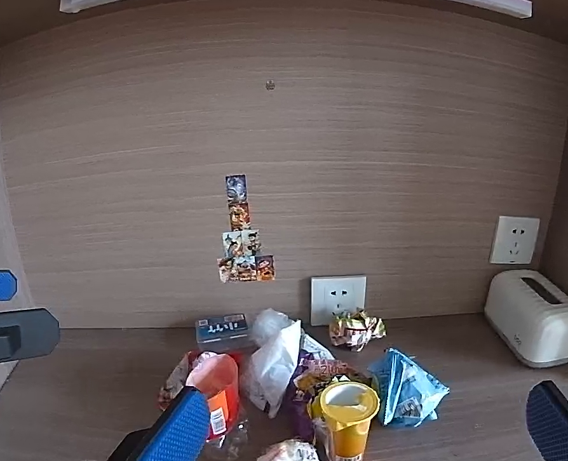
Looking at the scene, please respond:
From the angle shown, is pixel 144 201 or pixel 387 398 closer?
pixel 387 398

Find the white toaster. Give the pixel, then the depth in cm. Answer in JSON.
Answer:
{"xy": [536, 325], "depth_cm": 44.7}

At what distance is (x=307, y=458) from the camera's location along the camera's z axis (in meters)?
0.327

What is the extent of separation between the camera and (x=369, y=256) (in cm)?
57.9

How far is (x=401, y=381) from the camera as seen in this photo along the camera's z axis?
0.371 metres

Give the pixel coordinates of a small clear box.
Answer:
[221,327]

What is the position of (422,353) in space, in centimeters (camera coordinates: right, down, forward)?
(20.0, 17.9, 52.4)

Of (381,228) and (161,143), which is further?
(381,228)

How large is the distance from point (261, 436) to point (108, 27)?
0.567 m

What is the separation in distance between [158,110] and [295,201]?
0.235 meters

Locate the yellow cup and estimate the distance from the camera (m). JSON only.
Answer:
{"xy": [345, 425], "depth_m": 0.308}

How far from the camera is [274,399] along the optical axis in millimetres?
417

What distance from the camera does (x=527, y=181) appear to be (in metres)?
0.534

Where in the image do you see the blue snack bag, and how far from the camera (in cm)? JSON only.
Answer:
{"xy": [405, 388], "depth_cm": 36.9}

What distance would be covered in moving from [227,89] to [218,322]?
0.333m

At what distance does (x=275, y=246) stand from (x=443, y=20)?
16.07 inches

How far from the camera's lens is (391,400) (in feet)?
1.198

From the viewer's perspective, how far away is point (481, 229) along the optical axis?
564 millimetres

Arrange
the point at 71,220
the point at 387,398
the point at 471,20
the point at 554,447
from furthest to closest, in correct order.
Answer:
the point at 71,220 > the point at 471,20 > the point at 387,398 > the point at 554,447

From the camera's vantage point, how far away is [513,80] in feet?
1.584

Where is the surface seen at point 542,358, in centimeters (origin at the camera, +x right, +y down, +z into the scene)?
(36.6, 17.8, 44.6)
